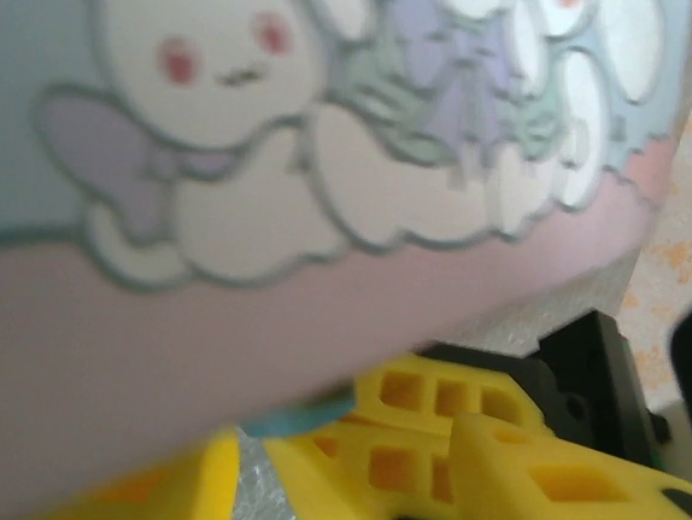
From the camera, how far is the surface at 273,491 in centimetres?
Relative to the camera, the surface at 273,491 sits at a depth of 19.2 cm.
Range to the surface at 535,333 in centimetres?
The depth of the surface at 535,333 is 35.7 cm.
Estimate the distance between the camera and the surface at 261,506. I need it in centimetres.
Measured from the camera, the surface at 261,506 is 19.0 cm away.
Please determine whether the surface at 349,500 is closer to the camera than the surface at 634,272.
Yes.
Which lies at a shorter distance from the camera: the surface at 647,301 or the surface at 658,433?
Weighing the surface at 647,301 against the surface at 658,433 for camera distance, the nearer is the surface at 658,433.
